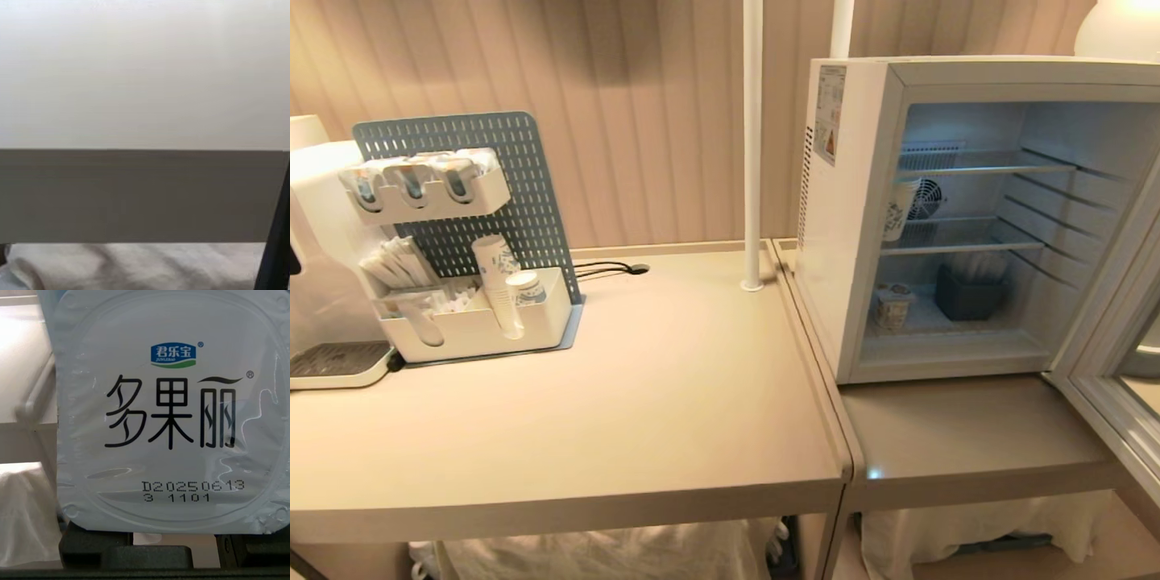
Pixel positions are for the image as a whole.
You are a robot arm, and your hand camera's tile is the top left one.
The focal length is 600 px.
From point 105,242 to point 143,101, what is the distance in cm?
11.3

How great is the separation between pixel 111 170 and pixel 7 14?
0.712 feet

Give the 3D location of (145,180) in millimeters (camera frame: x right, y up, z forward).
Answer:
(1, -25, 419)

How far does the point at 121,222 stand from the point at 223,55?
15.4 cm

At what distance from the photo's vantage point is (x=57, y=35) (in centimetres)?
52.5

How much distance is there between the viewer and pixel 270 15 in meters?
0.525

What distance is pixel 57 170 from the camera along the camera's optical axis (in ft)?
1.391

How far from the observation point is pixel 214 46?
0.491 metres

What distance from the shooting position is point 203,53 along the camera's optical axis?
48.5cm

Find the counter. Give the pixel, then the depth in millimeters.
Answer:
[283, 64], 463 millimeters

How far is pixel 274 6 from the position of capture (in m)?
0.536

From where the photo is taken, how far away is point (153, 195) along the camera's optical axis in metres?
0.428

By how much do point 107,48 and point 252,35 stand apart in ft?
0.391

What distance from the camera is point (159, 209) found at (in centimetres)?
43.8

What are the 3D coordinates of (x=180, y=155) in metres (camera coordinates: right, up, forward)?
(0.024, -0.007, 0.399)
